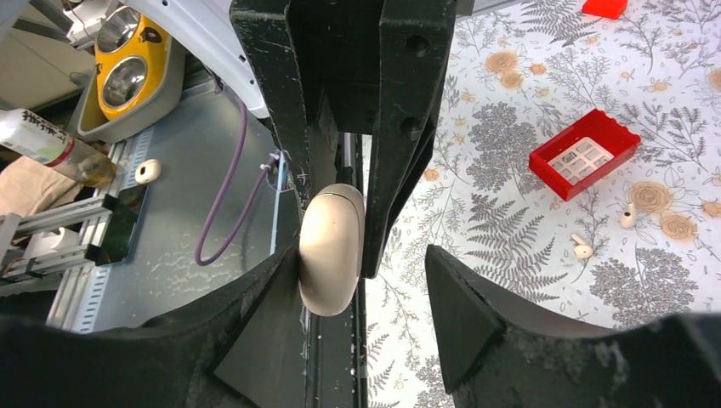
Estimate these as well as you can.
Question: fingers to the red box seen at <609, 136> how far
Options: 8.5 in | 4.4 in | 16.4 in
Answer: 16.4 in

